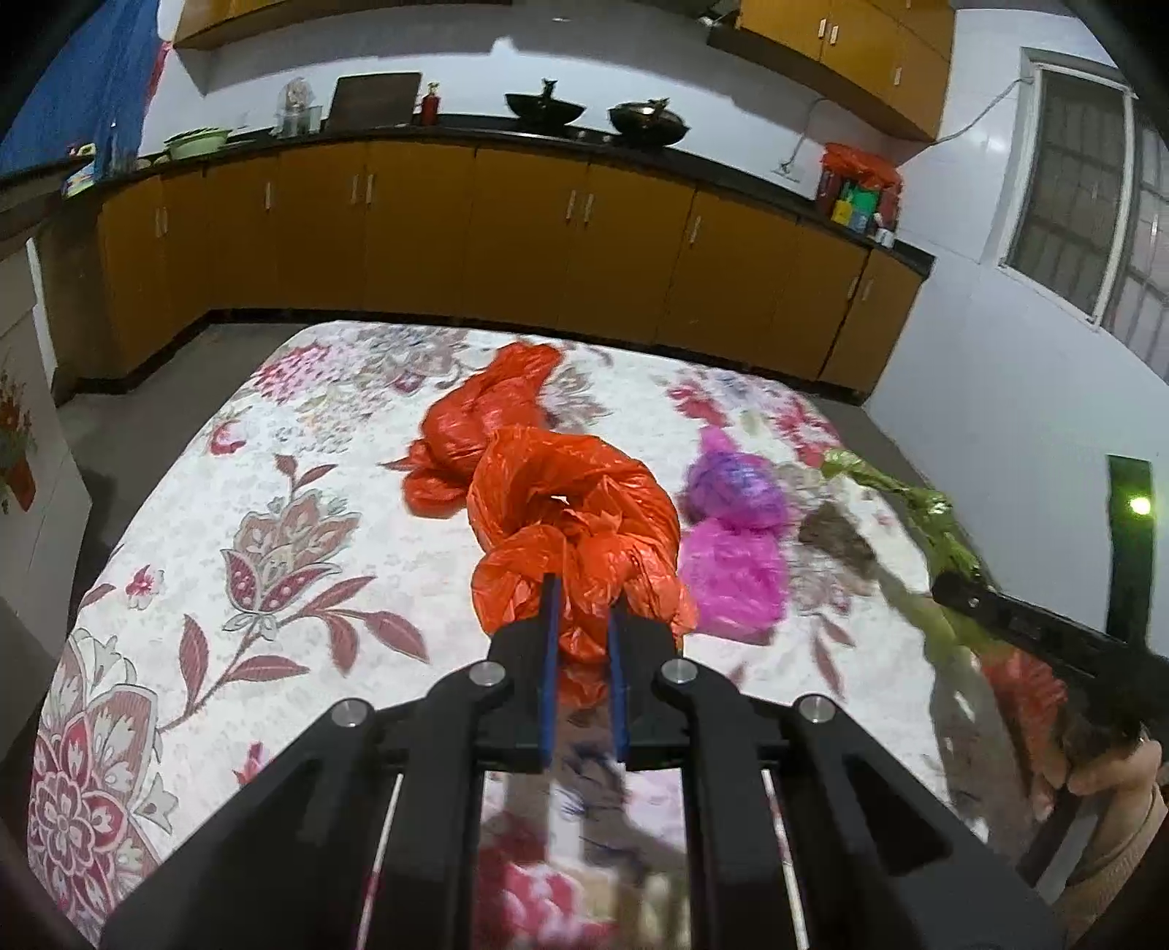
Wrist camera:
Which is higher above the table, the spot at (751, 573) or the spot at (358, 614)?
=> The spot at (751, 573)
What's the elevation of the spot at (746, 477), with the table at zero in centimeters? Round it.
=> 4 cm
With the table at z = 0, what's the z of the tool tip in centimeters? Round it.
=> 6 cm
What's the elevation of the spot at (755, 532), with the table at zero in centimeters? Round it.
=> 3 cm
